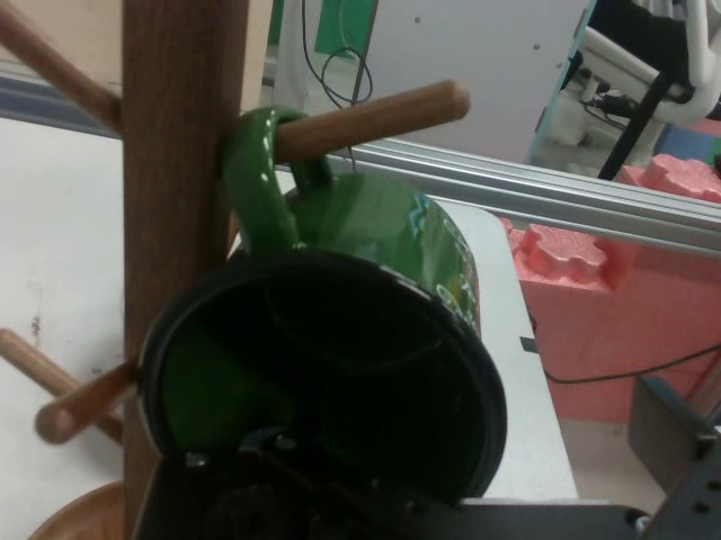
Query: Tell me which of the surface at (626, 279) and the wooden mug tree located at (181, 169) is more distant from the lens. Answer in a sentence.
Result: The more distant is the surface at (626, 279).
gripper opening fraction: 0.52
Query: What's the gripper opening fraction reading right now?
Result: The gripper opening fraction is 0.52.
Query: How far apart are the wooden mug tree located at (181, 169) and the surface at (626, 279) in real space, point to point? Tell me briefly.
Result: Close to 105.0 cm.
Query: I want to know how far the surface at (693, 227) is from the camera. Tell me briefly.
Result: Roughly 98.3 cm from the viewpoint.
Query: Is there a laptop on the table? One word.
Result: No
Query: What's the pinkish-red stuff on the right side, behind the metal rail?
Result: It looks like large pinkish-red blocks with raised, lobed bumps on top.
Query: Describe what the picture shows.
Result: A green mug with a dark rim hangs from a peg on a wooden mug tree on a white table, with dark gripper parts along the bottom edge and pink blocks in the background.
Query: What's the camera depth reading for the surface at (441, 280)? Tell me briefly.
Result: 16.9 cm from the camera.
